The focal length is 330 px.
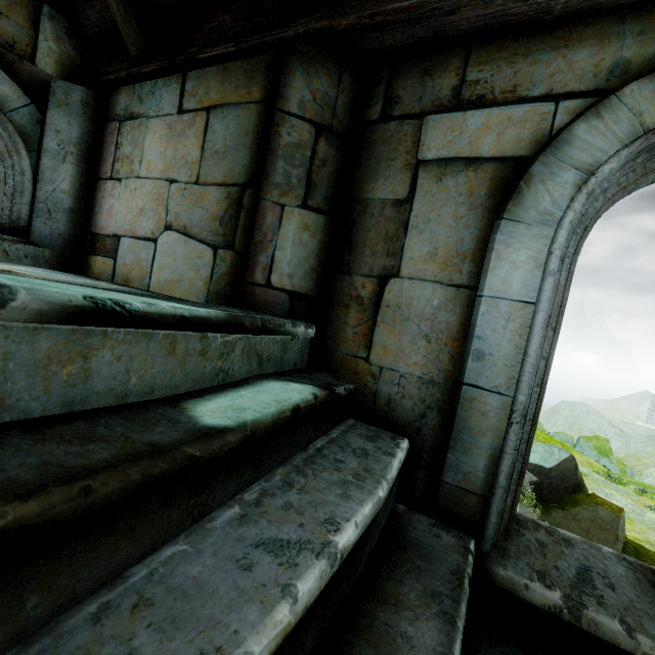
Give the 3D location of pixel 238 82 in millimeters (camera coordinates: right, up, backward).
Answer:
(-529, 1465, -1958)

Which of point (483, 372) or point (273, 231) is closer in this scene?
point (483, 372)

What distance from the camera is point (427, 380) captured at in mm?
1649

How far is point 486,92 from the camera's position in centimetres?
157

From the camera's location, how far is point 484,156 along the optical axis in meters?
1.57

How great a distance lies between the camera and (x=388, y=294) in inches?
69.2

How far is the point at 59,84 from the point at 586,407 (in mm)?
90450

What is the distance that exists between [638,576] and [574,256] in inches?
58.5

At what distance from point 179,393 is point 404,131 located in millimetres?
1689

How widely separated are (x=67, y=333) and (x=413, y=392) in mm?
1429

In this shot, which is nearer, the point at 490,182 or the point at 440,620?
the point at 440,620

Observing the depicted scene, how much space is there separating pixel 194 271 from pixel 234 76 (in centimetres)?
120

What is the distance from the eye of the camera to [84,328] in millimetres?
774

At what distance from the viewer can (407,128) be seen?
5.71ft

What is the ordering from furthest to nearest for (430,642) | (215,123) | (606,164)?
(215,123)
(606,164)
(430,642)

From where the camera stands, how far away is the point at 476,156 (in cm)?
158

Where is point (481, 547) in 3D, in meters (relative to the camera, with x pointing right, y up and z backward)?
(0.69, -0.98, -1.46)

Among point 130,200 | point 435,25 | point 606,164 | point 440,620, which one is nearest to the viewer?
point 440,620

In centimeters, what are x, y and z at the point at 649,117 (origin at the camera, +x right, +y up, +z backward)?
(126, 82, -128)

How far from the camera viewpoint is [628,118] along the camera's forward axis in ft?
4.28

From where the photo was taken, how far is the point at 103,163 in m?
2.58

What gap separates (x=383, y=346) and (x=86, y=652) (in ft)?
4.84

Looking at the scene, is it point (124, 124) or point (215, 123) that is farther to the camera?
point (124, 124)
